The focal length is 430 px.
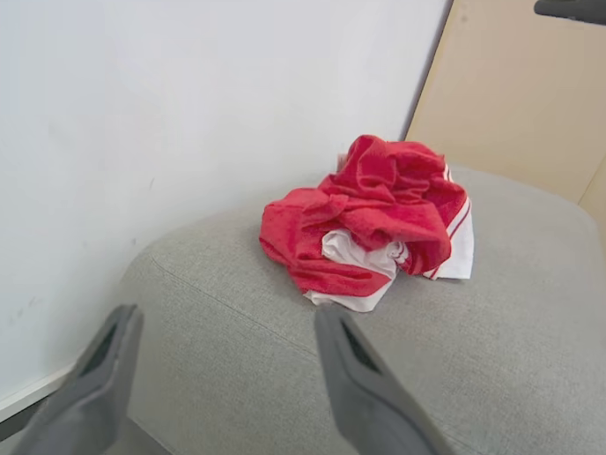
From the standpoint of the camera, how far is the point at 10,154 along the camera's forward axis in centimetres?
42.6

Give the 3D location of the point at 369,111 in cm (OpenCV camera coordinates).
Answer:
(18.4, -32.9, 134.4)

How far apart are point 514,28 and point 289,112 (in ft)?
2.80

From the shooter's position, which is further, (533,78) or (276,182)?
(533,78)

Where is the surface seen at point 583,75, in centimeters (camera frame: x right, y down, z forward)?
(76.2, -41.3, 137.8)

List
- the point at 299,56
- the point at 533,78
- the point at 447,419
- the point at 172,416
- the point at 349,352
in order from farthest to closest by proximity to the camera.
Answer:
the point at 533,78, the point at 299,56, the point at 172,416, the point at 447,419, the point at 349,352

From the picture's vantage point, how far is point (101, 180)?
555 mm

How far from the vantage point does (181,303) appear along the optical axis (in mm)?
454

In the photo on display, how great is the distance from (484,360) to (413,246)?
130 millimetres

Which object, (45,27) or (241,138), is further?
(241,138)

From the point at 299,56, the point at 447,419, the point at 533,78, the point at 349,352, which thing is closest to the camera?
the point at 349,352

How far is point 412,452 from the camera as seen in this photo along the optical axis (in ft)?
0.23

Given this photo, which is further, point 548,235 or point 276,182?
point 276,182

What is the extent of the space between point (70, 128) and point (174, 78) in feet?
0.60

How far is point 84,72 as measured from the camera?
0.48m

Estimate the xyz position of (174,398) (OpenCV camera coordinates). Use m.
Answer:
(-0.143, 0.193, 0.455)

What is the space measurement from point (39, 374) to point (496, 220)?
0.74 m

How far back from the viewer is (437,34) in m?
1.63

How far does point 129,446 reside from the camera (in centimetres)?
58.0

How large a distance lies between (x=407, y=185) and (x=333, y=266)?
119mm

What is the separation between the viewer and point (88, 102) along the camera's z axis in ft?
1.63

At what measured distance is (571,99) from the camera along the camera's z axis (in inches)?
55.27

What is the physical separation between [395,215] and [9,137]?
1.348 ft
